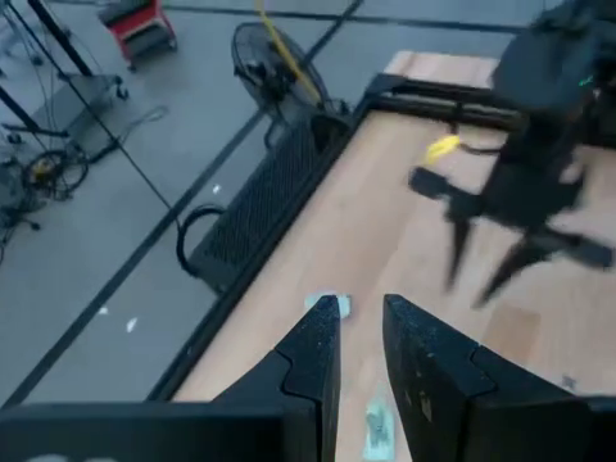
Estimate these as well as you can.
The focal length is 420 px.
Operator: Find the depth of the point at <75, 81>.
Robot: 279 centimeters, roughly.
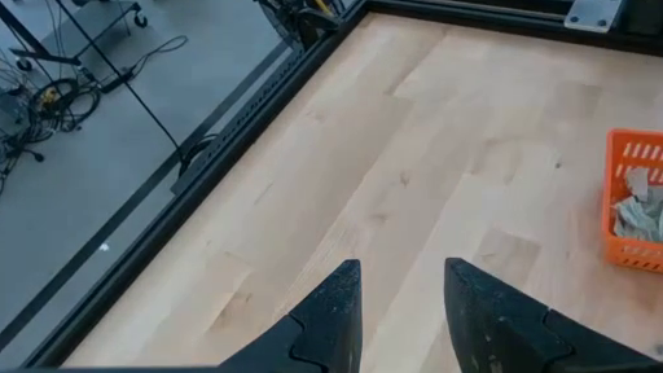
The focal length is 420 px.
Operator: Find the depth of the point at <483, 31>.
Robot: 55 centimeters, roughly.
